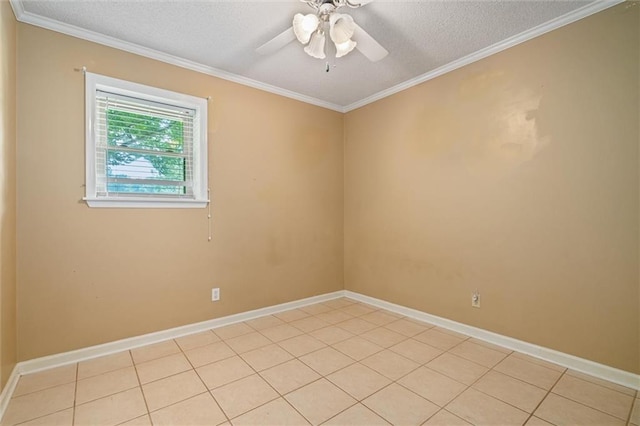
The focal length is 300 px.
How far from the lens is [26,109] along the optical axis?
207 centimetres

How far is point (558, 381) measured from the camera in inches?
77.6

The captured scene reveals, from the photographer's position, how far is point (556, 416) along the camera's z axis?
1.65 m

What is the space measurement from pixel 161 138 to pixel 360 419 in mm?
2627

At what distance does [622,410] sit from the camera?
5.53 feet

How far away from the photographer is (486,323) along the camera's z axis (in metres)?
2.59

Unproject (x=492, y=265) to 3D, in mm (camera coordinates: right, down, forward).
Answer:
(1465, 446, 2553)

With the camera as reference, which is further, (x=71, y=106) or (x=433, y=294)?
(x=433, y=294)

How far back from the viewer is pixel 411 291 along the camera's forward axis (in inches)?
125

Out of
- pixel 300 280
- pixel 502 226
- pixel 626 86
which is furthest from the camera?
pixel 300 280

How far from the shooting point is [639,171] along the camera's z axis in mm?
1865

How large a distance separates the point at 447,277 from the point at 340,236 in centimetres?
147

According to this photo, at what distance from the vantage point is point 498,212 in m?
2.51

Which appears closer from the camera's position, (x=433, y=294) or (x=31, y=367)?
(x=31, y=367)

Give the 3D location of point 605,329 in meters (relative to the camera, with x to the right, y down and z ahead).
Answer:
(1.90, 0.78, 2.00)

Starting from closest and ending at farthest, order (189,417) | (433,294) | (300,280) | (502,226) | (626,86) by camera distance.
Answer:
(189,417) < (626,86) < (502,226) < (433,294) < (300,280)

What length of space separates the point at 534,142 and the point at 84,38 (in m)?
3.51

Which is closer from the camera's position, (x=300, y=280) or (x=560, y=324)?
(x=560, y=324)

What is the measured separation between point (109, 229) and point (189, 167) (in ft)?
2.77

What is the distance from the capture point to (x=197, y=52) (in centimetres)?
256

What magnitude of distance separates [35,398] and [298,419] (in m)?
1.59

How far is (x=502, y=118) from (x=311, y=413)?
2.58 meters

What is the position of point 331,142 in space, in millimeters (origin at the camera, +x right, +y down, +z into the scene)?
(147, -903, 3850)
